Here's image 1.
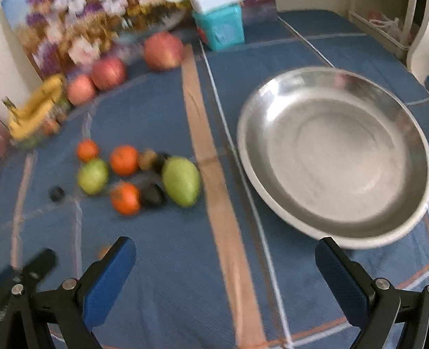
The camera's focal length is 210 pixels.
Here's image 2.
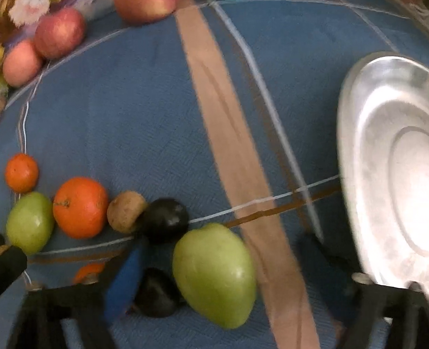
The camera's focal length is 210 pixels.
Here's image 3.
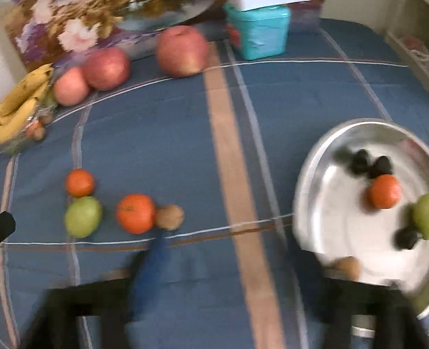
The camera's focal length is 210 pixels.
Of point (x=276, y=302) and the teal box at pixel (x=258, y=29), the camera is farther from the teal box at pixel (x=258, y=29).
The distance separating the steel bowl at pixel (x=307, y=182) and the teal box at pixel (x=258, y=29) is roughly twenty-two centimetres.
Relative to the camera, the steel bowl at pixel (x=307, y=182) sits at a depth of seventeen centimetres.
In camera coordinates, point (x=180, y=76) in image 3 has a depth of twenty-eight centimetres.
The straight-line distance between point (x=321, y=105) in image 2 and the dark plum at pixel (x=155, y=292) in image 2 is sixteen centimetres.
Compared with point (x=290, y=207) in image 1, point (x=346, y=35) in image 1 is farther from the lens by fourteen centimetres.
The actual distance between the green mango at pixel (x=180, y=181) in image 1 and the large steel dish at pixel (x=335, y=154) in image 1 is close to seventeen centimetres.
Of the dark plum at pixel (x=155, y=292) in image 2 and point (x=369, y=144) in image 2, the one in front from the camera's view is the dark plum at pixel (x=155, y=292) in image 2.
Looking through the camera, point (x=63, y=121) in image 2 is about sixteen centimetres away.
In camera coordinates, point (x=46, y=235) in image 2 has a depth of eleven centimetres.
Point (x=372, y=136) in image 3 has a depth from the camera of twenty centimetres.
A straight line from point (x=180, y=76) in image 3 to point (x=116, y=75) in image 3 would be eleven centimetres long.
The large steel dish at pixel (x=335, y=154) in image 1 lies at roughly twenty-two centimetres from the camera.
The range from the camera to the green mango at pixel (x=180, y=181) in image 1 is twenty-one centimetres.
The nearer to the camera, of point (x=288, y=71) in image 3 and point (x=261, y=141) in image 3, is point (x=261, y=141) in image 3.
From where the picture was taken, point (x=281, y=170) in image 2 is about thirteen centimetres away.
